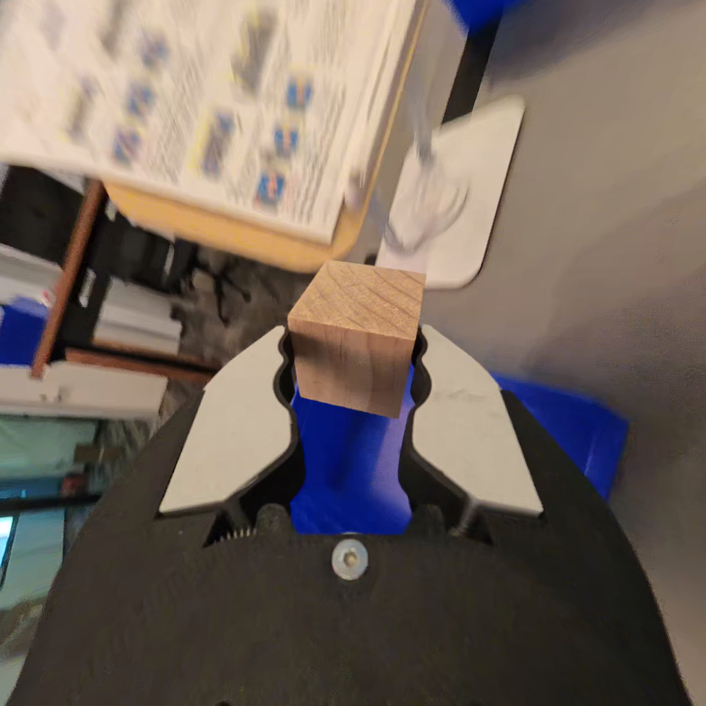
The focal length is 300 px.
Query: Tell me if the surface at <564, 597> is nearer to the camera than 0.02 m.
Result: no
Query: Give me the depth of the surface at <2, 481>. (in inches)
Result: 155.0 in
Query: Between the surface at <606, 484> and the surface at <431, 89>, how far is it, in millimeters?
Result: 562 mm
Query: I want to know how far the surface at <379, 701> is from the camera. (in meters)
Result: 0.036 m
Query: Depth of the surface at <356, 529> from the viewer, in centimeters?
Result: 34.0 cm
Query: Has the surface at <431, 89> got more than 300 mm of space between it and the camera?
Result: yes
